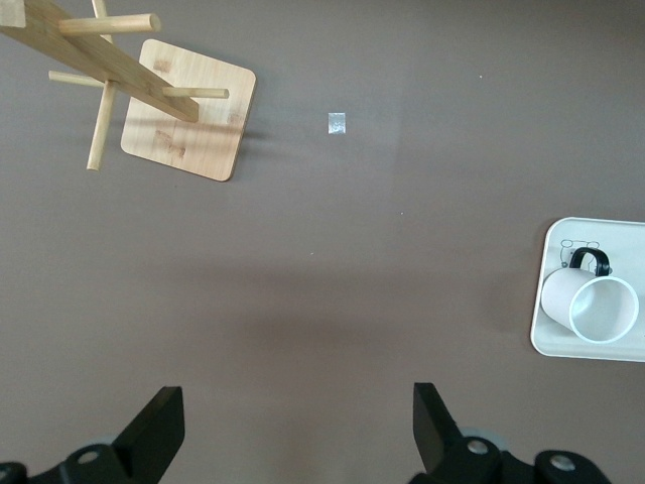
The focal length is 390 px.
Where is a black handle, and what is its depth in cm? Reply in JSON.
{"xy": [601, 257], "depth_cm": 55.5}
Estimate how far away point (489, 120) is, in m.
0.57
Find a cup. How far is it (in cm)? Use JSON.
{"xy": [595, 305], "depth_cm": 60.1}
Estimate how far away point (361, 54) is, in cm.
55.0
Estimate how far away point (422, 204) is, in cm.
58.3
